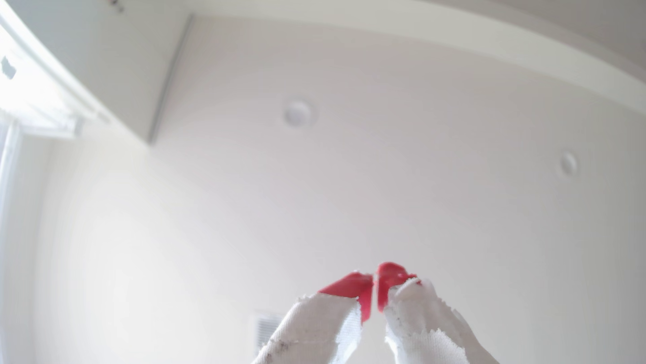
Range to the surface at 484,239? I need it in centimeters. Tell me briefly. 110.2 cm, roughly.
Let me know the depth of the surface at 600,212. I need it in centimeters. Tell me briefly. 113.3 cm from the camera.
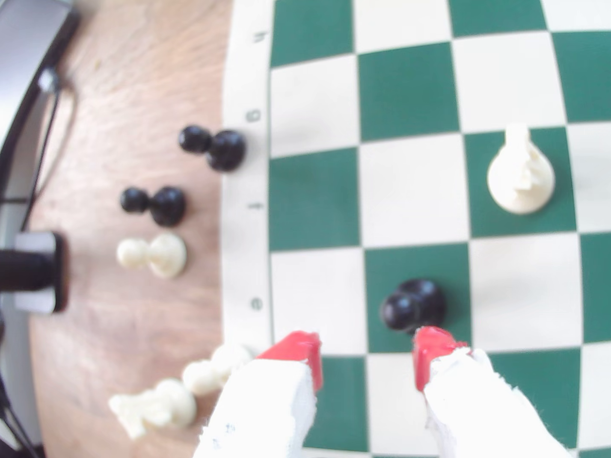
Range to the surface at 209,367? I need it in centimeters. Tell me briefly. 18.0 cm, roughly.
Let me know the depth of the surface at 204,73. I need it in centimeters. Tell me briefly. 22.6 cm from the camera.
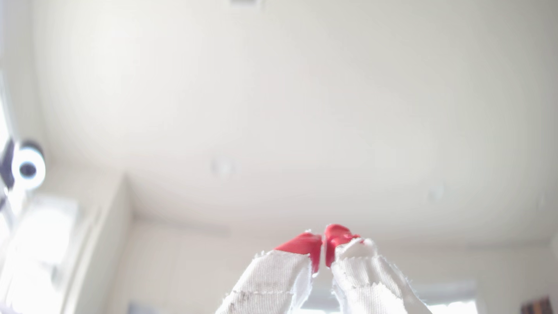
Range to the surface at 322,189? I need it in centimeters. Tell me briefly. 164.9 cm, roughly.
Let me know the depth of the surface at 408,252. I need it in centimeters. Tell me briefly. 181.0 cm from the camera.
